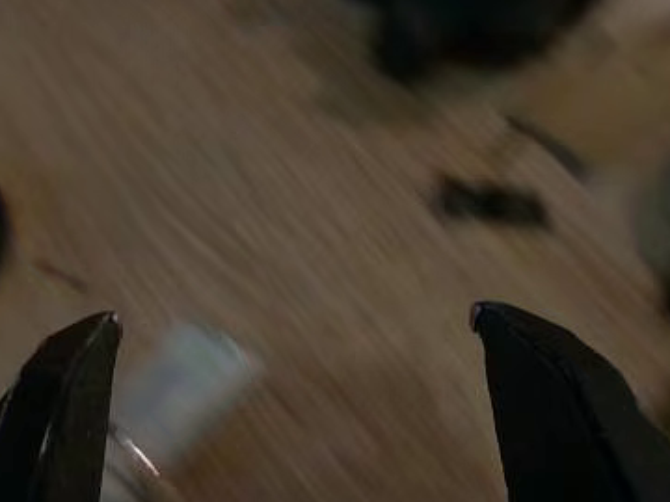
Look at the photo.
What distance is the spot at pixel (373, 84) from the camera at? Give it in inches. 10.7
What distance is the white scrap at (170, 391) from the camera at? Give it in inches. 7.1
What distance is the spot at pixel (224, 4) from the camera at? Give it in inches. 11.8
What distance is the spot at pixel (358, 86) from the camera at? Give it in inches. 10.6
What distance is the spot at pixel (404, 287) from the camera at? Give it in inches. 8.3
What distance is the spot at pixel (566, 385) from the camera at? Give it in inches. 3.4
